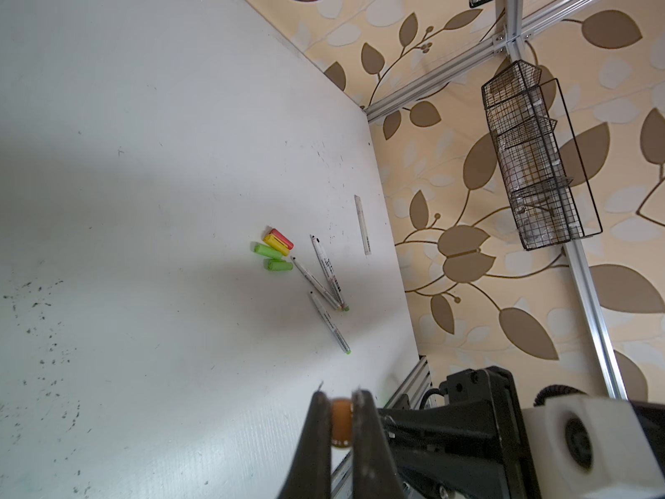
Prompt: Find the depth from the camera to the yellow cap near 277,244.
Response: 38.8 cm

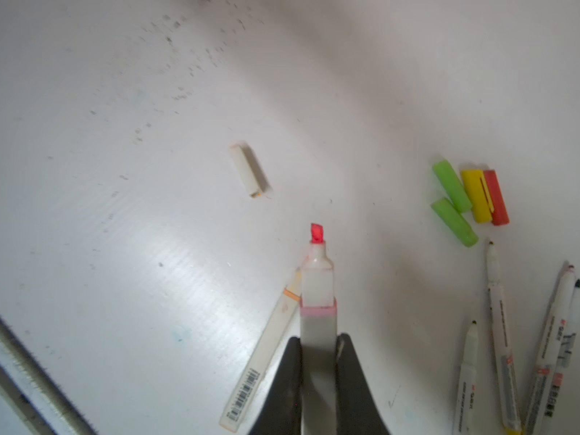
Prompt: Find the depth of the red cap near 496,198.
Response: 17.1 cm

